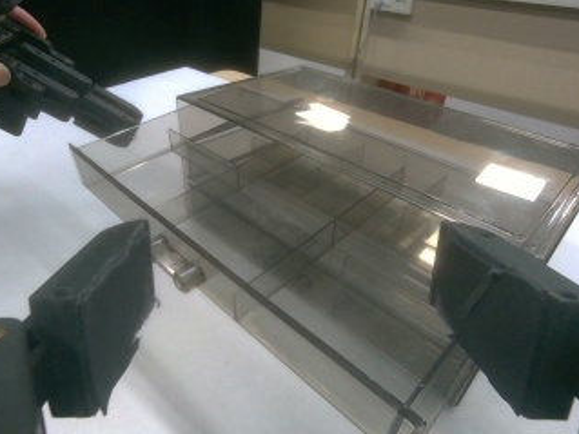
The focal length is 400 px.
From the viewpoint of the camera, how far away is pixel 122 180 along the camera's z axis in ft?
0.84

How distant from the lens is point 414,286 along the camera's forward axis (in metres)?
0.20

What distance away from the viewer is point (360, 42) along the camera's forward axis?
5.135 feet

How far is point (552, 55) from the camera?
134.2 centimetres

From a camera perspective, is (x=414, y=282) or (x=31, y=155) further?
(x=31, y=155)

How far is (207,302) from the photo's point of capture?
0.852ft

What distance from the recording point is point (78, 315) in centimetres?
6.1

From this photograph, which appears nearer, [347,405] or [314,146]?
[347,405]

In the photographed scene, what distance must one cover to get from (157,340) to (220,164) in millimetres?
120

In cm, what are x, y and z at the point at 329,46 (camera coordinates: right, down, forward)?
(16.0, -69.9, 162.8)

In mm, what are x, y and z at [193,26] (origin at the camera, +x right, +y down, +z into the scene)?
(-265, -524, 1061)

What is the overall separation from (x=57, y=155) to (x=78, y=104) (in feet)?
0.59

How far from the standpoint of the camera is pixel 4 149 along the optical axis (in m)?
0.40

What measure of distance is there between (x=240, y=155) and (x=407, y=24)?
4.804 feet

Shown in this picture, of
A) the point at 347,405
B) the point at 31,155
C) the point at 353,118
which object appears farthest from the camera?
the point at 31,155

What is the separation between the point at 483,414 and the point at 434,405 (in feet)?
0.36

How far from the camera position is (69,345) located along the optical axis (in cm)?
6.2

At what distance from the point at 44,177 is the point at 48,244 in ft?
0.35

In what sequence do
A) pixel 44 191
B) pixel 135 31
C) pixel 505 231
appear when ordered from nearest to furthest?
pixel 505 231, pixel 44 191, pixel 135 31

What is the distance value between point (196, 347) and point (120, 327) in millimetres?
167

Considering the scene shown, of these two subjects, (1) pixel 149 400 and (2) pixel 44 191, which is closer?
(1) pixel 149 400

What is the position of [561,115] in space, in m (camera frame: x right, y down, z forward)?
(0.928, -0.349, 1.423)

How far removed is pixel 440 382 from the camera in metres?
0.13
